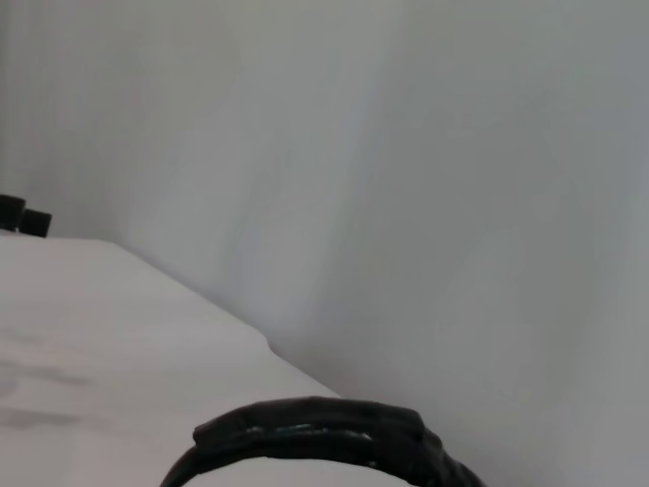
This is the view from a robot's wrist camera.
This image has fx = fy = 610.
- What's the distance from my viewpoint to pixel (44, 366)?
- Around 20.0 in.
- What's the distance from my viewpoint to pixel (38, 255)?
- Around 32.2 in.
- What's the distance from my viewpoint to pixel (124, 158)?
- Around 38.1 in.
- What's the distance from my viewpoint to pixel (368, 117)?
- Around 24.2 in.
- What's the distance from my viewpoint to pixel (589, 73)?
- Around 18.0 in.
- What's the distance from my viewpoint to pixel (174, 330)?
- Around 26.0 in.
